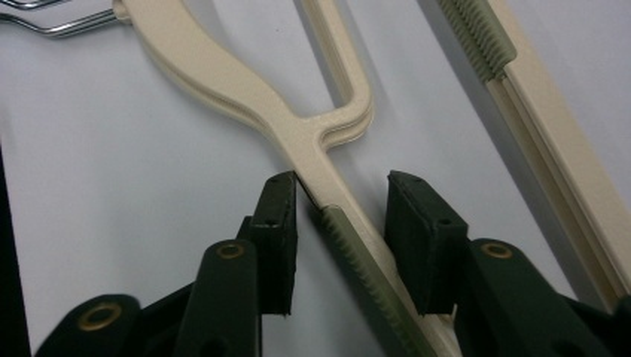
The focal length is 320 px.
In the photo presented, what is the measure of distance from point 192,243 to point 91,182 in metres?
0.04

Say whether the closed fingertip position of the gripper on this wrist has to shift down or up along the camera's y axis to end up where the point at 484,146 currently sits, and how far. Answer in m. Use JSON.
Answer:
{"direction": "up", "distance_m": 0.018}

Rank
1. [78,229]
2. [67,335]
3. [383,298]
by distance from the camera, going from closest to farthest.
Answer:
[67,335]
[383,298]
[78,229]

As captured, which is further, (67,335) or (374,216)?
(374,216)

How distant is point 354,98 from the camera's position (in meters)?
0.11

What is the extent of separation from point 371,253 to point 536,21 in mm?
120

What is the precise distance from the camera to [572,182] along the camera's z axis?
87 mm

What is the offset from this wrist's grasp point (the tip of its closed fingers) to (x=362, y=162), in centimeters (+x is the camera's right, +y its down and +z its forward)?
(0.8, -1.2, 0.3)

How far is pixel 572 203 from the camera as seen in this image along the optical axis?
88 millimetres

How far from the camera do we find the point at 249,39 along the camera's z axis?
0.13 meters

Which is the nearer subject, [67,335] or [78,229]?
[67,335]

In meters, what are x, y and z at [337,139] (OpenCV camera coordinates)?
(0.007, -0.012, 0.101)

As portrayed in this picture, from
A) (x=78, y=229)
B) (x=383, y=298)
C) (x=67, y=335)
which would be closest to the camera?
(x=67, y=335)

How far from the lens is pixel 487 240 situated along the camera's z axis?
2.63 inches

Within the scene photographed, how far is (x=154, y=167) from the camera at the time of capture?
0.11 metres

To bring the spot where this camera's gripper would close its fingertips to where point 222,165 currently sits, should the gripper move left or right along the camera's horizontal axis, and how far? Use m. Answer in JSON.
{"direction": "left", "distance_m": 0.042}

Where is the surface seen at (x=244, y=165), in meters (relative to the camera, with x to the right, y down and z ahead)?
(-0.025, -0.004, 0.114)

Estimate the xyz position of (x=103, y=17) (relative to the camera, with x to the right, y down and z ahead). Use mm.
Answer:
(-84, -64, 127)

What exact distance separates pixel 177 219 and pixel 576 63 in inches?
6.30

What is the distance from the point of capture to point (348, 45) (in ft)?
0.39

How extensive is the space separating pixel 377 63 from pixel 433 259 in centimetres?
8.4

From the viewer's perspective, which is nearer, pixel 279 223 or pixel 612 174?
pixel 279 223

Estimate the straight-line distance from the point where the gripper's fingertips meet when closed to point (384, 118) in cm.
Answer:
3.4

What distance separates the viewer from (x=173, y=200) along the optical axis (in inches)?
4.39

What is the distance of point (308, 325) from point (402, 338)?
3.3 centimetres

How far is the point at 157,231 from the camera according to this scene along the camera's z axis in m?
0.11

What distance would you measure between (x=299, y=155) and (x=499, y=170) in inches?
2.89
